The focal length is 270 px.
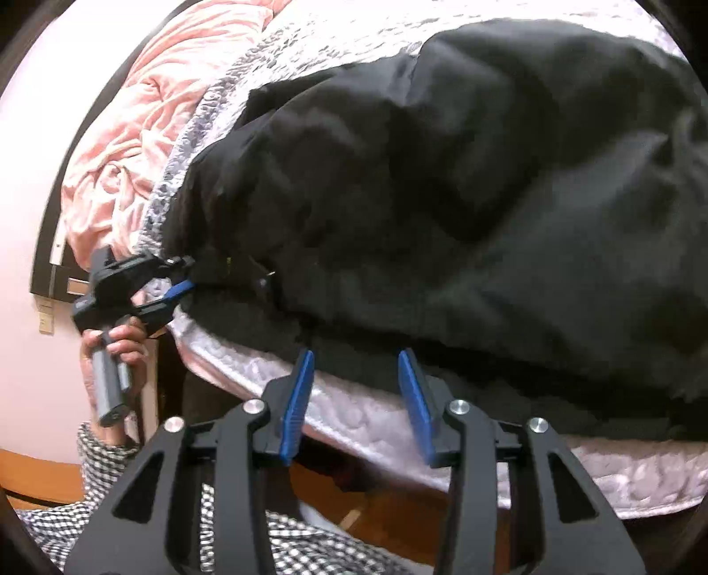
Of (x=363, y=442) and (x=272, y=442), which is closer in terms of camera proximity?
(x=272, y=442)

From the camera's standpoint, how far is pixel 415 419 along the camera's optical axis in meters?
0.08

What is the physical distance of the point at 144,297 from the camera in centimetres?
46.3

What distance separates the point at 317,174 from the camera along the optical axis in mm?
146

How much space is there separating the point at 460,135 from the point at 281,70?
39.7 cm

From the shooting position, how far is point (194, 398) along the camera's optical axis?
313 mm

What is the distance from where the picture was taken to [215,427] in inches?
2.76

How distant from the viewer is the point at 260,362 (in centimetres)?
22.7

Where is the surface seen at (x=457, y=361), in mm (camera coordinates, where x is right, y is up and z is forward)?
(52, -36, 130)

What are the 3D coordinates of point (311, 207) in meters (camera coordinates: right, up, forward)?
(-0.028, 0.050, 0.155)

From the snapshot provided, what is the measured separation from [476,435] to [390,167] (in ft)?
0.39

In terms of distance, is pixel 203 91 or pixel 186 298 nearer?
pixel 186 298

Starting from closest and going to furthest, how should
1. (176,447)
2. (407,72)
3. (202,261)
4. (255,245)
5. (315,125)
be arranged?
(176,447)
(407,72)
(315,125)
(255,245)
(202,261)

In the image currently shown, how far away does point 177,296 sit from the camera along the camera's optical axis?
0.985 ft

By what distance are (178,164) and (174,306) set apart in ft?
1.36

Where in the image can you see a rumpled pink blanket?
(146, 124)

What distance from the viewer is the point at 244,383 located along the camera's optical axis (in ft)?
0.77

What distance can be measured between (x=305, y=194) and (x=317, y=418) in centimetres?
14.6
